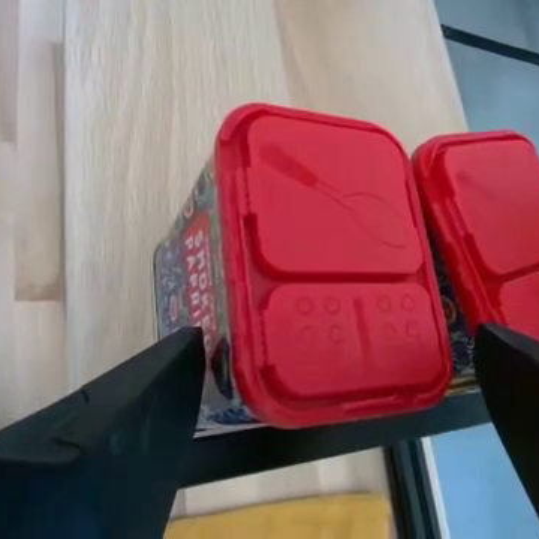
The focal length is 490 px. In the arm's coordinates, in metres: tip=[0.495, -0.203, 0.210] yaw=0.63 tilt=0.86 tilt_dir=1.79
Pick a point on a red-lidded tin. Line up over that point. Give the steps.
Red-lidded tin: at (325, 285)
Spot straight below the gripper: (340, 348)
Offset right in the image ≈ -0.013 m
Offset up in the image ≈ 0.008 m
Image right, in the arm's axes = (cos(yaw), sin(yaw)) = (cos(0.63), sin(0.63)) = (0.808, 0.589)
Image up, in the arm's axes = (-sin(yaw), cos(yaw)) = (-0.589, 0.808)
Move = offset right × image right + offset up × image up = -0.013 × (0.808, 0.589) + 0.008 × (-0.589, 0.808) = (-0.015, -0.001) m
Target = tip + move = (0.495, -0.203) + (-0.015, -0.001) = (0.480, -0.204) m
Length of the move = √((-0.015)² + (-0.001)²) = 0.015 m
Lined up to begin with (within 0.02 m)? 0.015 < 0.02, so yes
